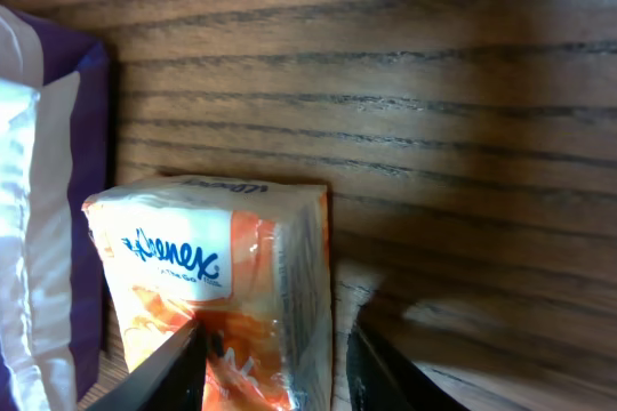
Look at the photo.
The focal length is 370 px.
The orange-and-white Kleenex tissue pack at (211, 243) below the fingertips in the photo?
No.

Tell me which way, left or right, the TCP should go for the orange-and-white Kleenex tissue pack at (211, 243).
From the hand's current position, the orange-and-white Kleenex tissue pack at (211, 243) is to the left.

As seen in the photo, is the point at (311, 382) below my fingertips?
Yes.

